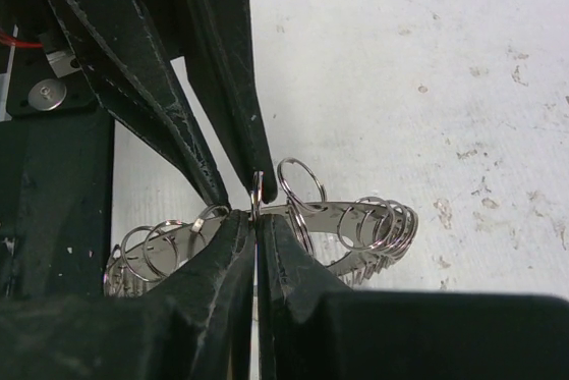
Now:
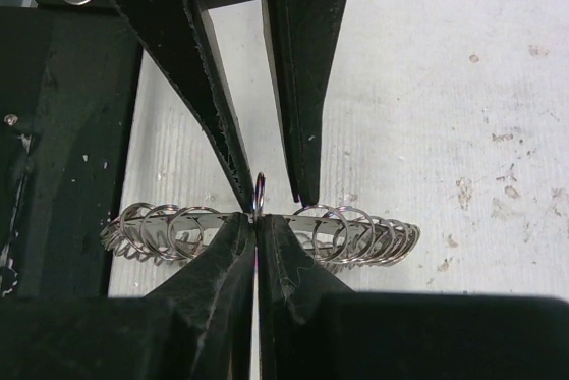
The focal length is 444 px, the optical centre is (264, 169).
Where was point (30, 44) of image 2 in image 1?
[7, 153]
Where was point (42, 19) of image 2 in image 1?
[16, 129]
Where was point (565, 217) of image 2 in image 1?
[547, 217]
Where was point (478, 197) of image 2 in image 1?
[459, 214]
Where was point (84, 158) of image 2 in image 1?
[69, 250]
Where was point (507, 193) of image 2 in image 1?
[485, 205]
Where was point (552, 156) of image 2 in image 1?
[518, 162]
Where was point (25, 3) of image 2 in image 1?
[0, 118]
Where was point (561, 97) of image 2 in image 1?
[511, 107]
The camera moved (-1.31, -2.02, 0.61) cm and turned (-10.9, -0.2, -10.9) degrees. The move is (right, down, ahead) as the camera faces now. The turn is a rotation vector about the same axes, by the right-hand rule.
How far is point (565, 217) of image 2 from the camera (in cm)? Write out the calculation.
Same point in image 1: (547, 217)
Lens distortion: small
With the camera's turn undone = (547, 217) rotated by (10.9, 0.2, 10.9) degrees = (539, 185)
Shift in y = 185 - 217 = -32 px
Pixels from centre = 185 - 169 = 16 px
Depth = (focal length · move down - pixels from centre · move ahead) / shift = (444 · (-2.02) - 16 · 0.61) / (-32) = (-896.88 - 9.76) / (-32) = -906.64 / (-32) = 28.3 cm
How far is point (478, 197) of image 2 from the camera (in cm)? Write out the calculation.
Same point in image 1: (459, 214)
Lens distortion: small
With the camera's turn undone = (459, 214) rotated by (10.9, 0.2, 10.9) degrees = (455, 166)
Shift in y = 166 - 197 = -31 px
Pixels from centre = 166 - 169 = -3 px
Depth = (focal length · move down - pixels from centre · move ahead) / shift = (444 · (-2.02) - (-3) · 0.61) / (-31) = (-896.88 - (-1.83)) / (-31) = -895.05 / (-31) = 28.9 cm
